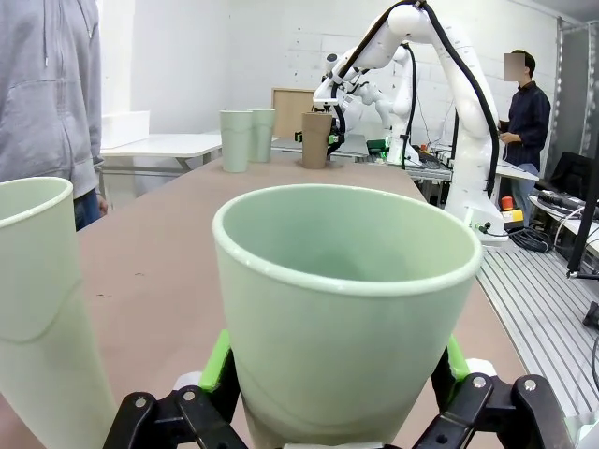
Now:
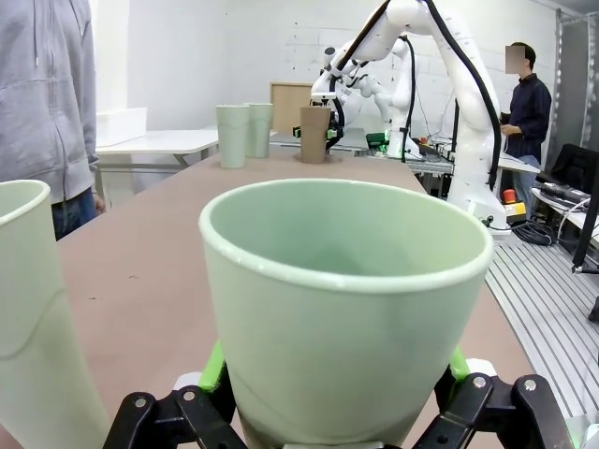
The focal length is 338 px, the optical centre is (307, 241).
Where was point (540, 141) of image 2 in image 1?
[539, 149]
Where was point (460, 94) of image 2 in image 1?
[459, 103]
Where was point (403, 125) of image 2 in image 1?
[404, 132]
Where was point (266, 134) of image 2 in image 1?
[268, 139]
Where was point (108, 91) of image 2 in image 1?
[111, 93]
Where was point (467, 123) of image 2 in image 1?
[466, 130]
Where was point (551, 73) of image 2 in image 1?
[551, 81]
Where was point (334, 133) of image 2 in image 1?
[335, 138]
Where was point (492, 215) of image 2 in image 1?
[490, 222]
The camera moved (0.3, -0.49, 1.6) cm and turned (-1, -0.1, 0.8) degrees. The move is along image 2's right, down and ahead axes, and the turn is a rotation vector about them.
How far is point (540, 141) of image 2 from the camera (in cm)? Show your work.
Same point in image 1: (539, 149)
Lens distortion: too large to triangulate
Estimated depth: about 194.2 cm
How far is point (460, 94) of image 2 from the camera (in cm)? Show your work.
Same point in image 1: (459, 103)
Lens distortion: too large to triangulate
Estimated depth: about 72.8 cm
